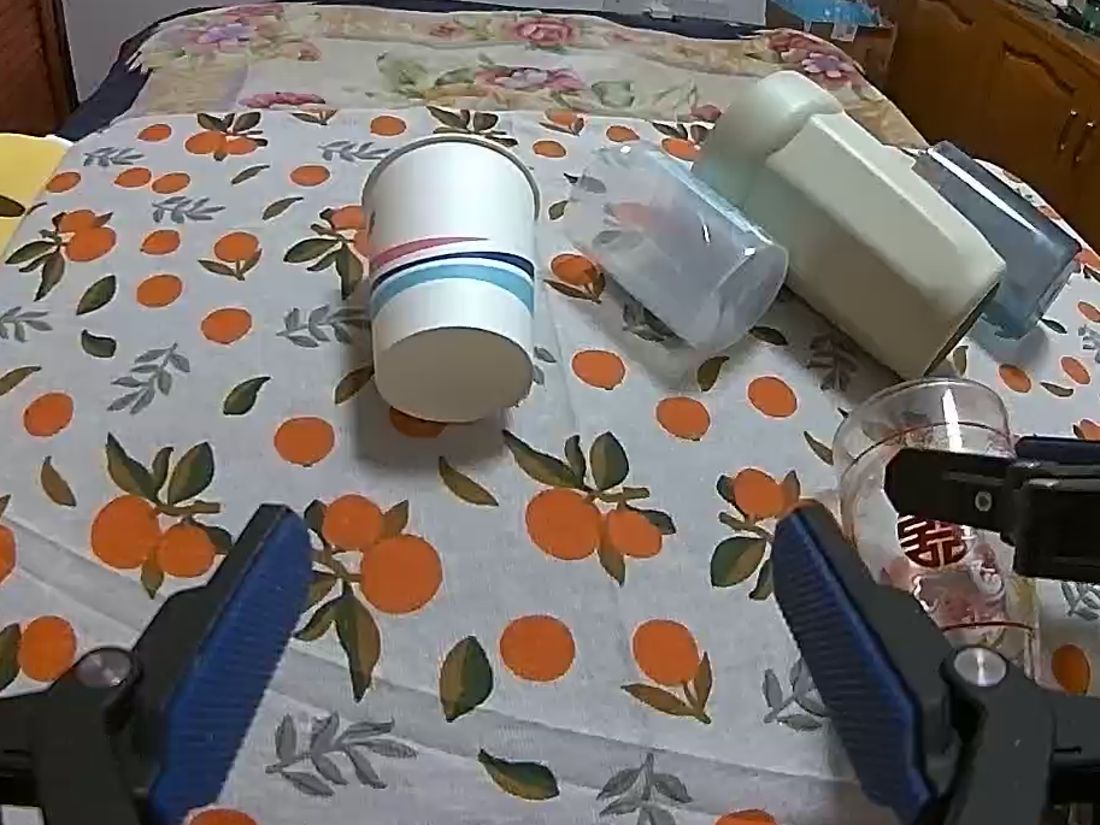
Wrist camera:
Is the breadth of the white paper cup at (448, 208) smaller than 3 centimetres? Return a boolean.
false
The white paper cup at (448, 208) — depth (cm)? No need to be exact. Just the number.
25
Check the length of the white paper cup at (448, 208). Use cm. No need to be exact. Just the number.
10
